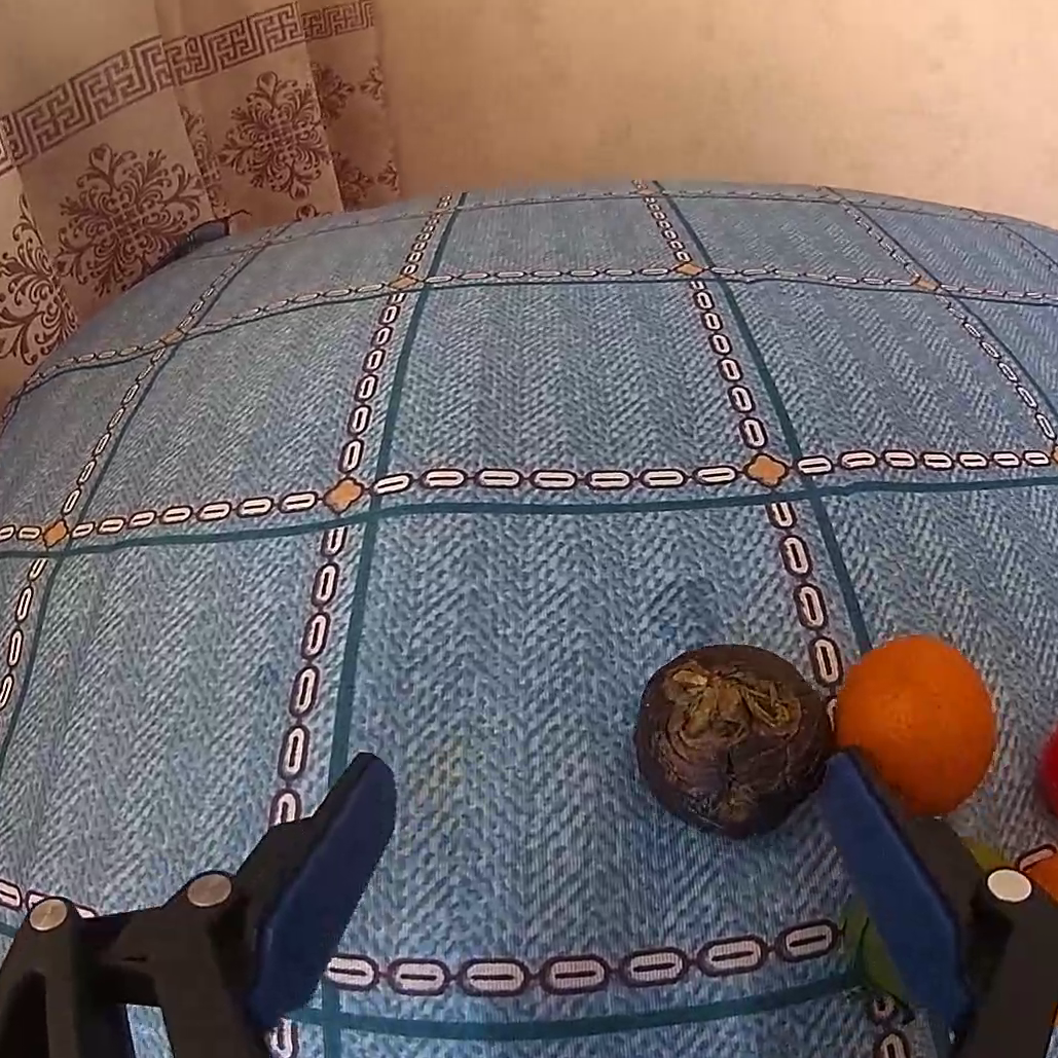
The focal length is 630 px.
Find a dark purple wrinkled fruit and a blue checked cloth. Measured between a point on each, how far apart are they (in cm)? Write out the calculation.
Dark purple wrinkled fruit: pixel (732, 756), depth ~ 11.3 cm
Blue checked cloth: pixel (511, 404), depth ~ 20.0 cm
Gap in the image plane ~ 10.6 cm
Depth gap = 20.0 - 11.3 = 8.7 cm
Straight-line distance = sqrt(gap in the image plane**2 + depth gap**2) = sqrt(10.6**2 + 8.7**2) = 13.7 cm
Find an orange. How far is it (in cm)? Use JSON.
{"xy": [915, 722], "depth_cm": 10.6}
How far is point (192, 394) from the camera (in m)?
0.210
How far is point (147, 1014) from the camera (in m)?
0.090
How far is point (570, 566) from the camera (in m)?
0.165
